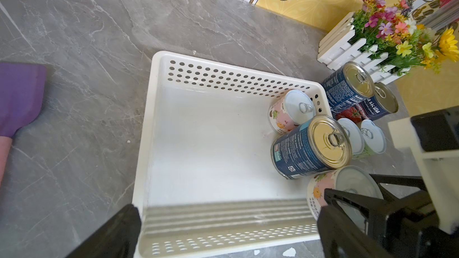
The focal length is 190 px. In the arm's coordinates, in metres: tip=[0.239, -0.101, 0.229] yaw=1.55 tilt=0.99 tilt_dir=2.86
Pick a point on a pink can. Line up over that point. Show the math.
Pink can: at (292, 110)
Spot straight below the gripper: (172, 212)
Error right in the picture: about 0.204 m
Error up in the picture: about 0.167 m
Picture right, in the arm's axes = (cos(yaw), sin(yaw)) = (cos(1.55), sin(1.55)) = (0.021, 1.000)
Picture up, in the arm's axes = (-sin(yaw), cos(yaw)) = (-1.000, 0.021)
Move = error right * picture right + error up * picture up = 0.204 * (0.021, 1.000) + 0.167 * (-1.000, 0.021) = (-0.163, 0.208) m
Goal = tip + move = (0.239, -0.101) + (-0.163, 0.208) = (0.076, 0.107) m
Distance to move = sqrt((-0.163)^2 + 0.208^2) = 0.264 m
Lined up already (within 0.02 m)? 0.264 >= 0.02, so no
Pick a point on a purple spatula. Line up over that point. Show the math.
Purple spatula: at (9, 85)
Spot straight below the gripper: (172, 212)
Error right in the picture: about -0.245 m
Error up in the picture: about 0.151 m
Picture right, in the arm's axes = (cos(yaw), sin(yaw)) = (cos(1.55), sin(1.55)) = (0.021, 1.000)
Picture up, in the arm's axes = (-sin(yaw), cos(yaw)) = (-1.000, 0.021)
Move = error right * picture right + error up * picture up = -0.245 * (0.021, 1.000) + 0.151 * (-1.000, 0.021) = (-0.156, -0.242) m
Goal = tip + move = (0.239, -0.101) + (-0.156, -0.242) = (0.083, -0.343) m
Distance to move = sqrt((-0.156)^2 + (-0.242)^2) = 0.288 m
Lined up already (within 0.02 m)? 0.288 >= 0.02, so no
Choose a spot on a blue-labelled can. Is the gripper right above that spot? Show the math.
Blue-labelled can: at (313, 149)
Spot straight below the gripper: (172, 212)
Error right in the picture: about 0.189 m
Error up in the picture: about 0.080 m
Picture right, in the arm's axes = (cos(yaw), sin(yaw)) = (cos(1.55), sin(1.55)) = (0.021, 1.000)
Picture up, in the arm's axes = (-sin(yaw), cos(yaw)) = (-1.000, 0.021)
Move = error right * picture right + error up * picture up = 0.189 * (0.021, 1.000) + 0.080 * (-1.000, 0.021) = (-0.076, 0.191) m
Goal = tip + move = (0.239, -0.101) + (-0.076, 0.191) = (0.163, 0.090) m
Distance to move = sqrt((-0.076)^2 + 0.191^2) = 0.206 m
Lined up (within 0.02 m)? 0.206 >= 0.02, so no
